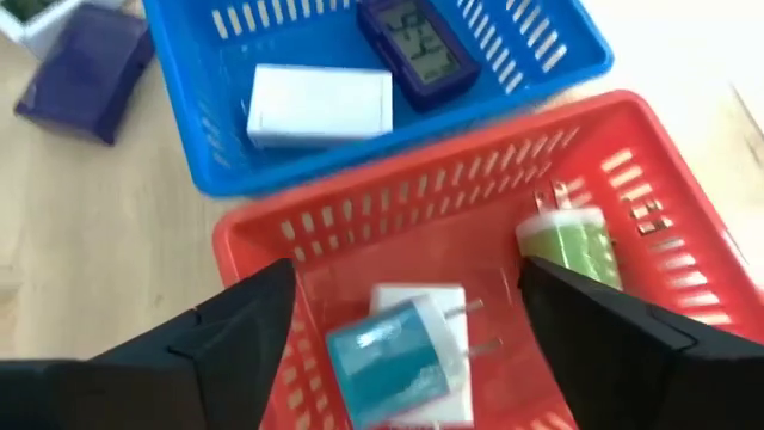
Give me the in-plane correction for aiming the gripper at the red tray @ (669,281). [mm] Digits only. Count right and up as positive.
(98, -19)
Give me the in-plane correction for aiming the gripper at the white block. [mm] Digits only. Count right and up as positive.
(-39, 41)
